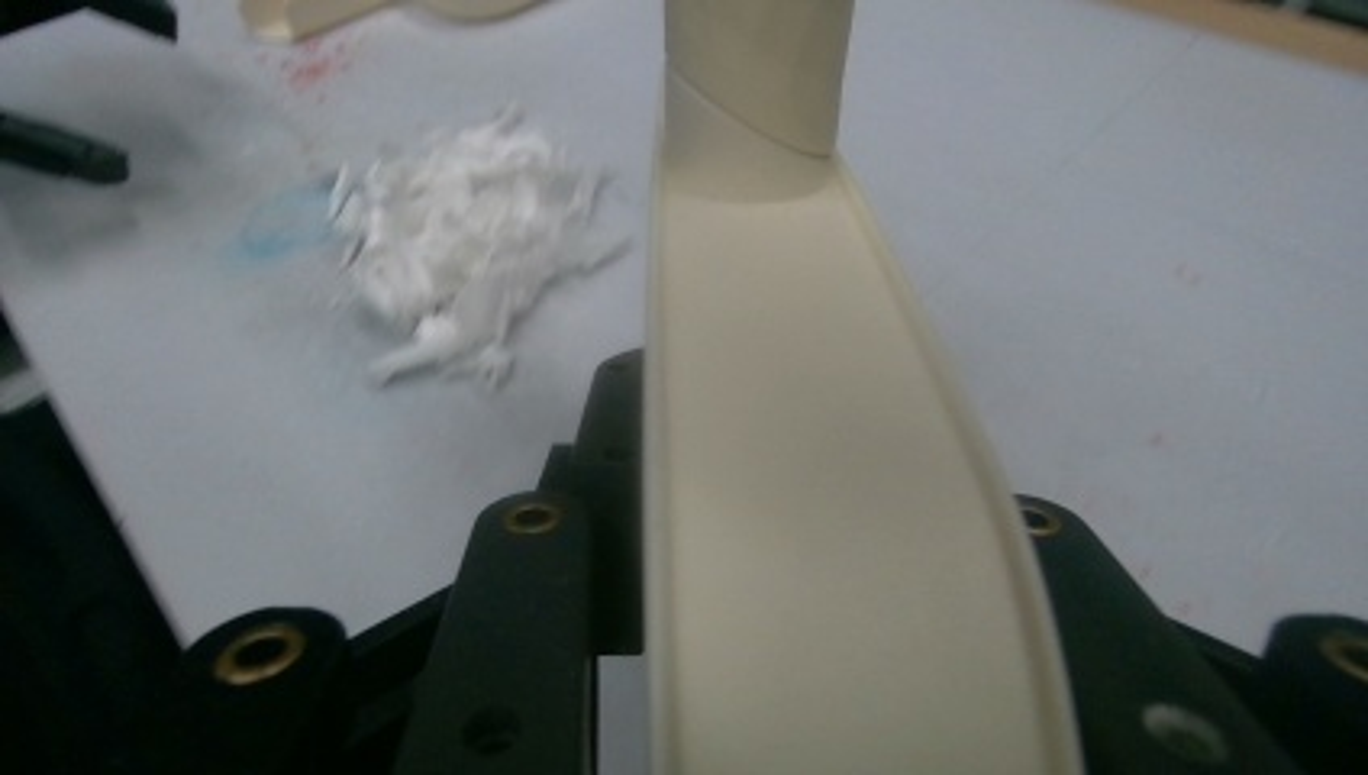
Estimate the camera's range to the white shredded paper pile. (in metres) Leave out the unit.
0.276
